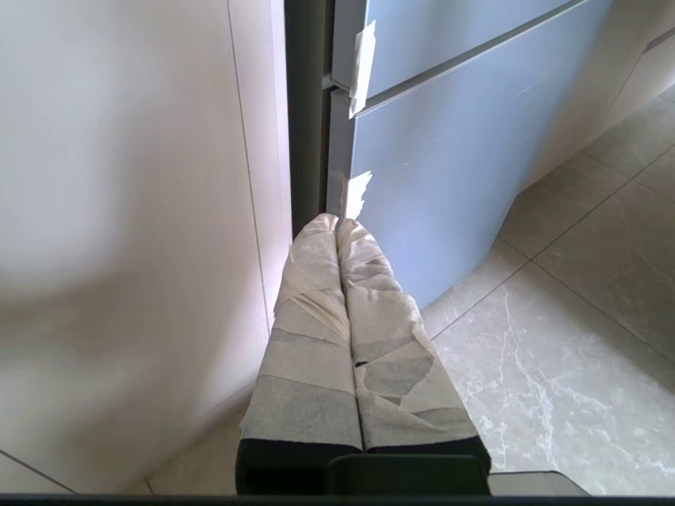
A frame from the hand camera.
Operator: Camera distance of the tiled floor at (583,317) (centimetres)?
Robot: The tiled floor at (583,317) sits about 132.7 centimetres away.
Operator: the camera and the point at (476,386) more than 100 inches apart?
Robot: no
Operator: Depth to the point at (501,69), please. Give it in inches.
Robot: Roughly 27.8 inches.
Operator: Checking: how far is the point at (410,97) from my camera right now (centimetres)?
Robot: 58.8 centimetres.
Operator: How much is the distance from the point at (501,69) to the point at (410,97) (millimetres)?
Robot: 206 millimetres or so.
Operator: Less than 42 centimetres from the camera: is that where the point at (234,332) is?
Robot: no
